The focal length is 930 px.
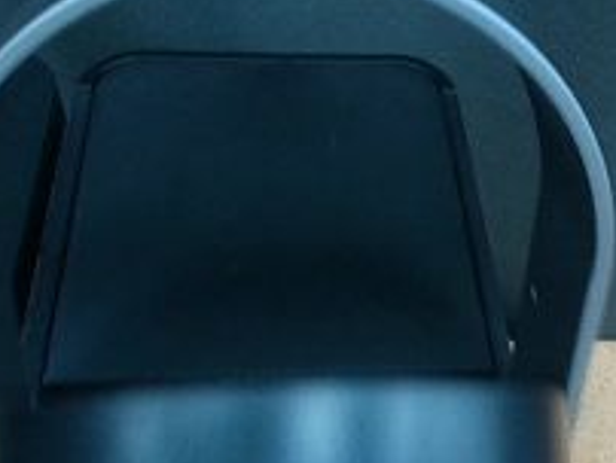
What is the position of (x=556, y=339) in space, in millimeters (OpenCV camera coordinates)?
(50, 22, 184)

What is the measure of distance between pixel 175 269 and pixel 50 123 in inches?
2.74

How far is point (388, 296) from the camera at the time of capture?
243 millimetres

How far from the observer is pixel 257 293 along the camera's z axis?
242 millimetres

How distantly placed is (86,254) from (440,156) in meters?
0.105

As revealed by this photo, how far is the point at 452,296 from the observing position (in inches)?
9.57

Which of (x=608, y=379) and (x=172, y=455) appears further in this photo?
(x=608, y=379)

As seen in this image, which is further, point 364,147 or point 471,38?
point 471,38

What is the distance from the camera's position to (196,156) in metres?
0.274

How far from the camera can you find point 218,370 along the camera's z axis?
227 mm

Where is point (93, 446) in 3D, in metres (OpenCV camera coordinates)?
(-0.029, 0.029, 0.129)

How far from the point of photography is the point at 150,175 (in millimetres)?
269

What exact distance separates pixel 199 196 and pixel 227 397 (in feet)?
0.472

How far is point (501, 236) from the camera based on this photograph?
0.546 m

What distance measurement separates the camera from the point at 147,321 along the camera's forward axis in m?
0.236

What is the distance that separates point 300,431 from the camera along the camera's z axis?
0.125 metres

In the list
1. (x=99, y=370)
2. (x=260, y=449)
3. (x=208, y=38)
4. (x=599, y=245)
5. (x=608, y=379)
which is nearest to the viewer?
(x=260, y=449)

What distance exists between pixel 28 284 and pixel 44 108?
6.2cm

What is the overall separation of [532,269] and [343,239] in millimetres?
70

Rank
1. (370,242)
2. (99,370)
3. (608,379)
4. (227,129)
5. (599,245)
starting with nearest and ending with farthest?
(599,245), (99,370), (370,242), (227,129), (608,379)

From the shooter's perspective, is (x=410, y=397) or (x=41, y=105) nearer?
(x=410, y=397)

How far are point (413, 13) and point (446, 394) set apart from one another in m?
0.321

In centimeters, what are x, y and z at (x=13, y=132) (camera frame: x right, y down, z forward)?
(-8.4, -2.8, 27.7)
